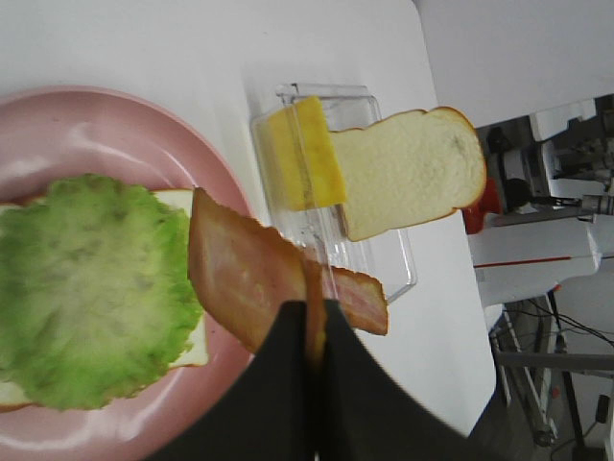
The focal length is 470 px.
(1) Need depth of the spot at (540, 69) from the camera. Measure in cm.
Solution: about 62.0 cm
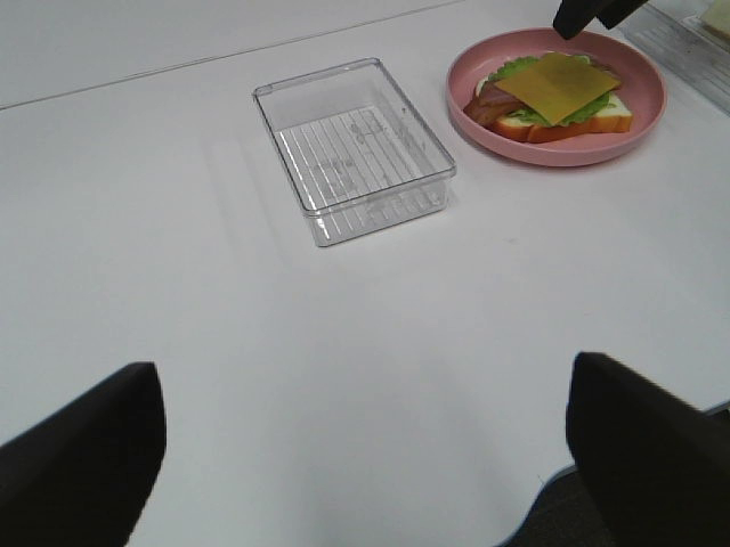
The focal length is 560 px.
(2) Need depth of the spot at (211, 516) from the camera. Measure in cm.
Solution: about 33.9 cm
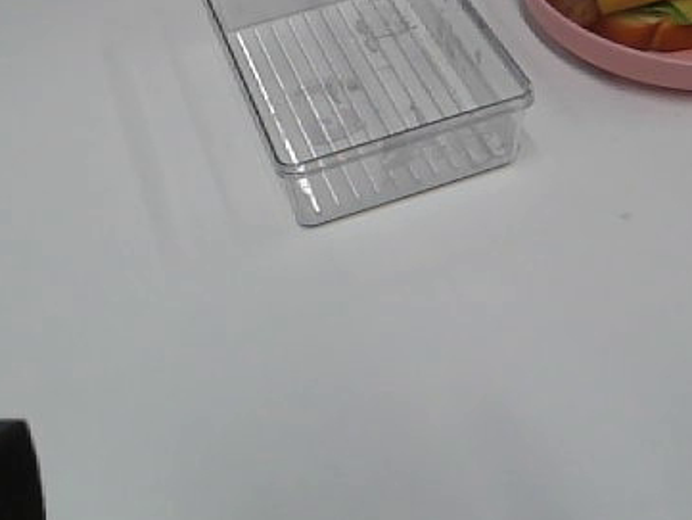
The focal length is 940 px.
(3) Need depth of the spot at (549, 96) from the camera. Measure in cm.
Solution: about 52.4 cm
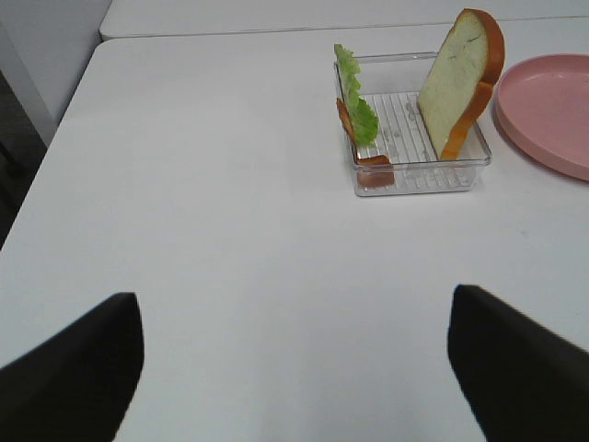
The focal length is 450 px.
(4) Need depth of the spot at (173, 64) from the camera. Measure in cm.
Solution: about 63.7 cm
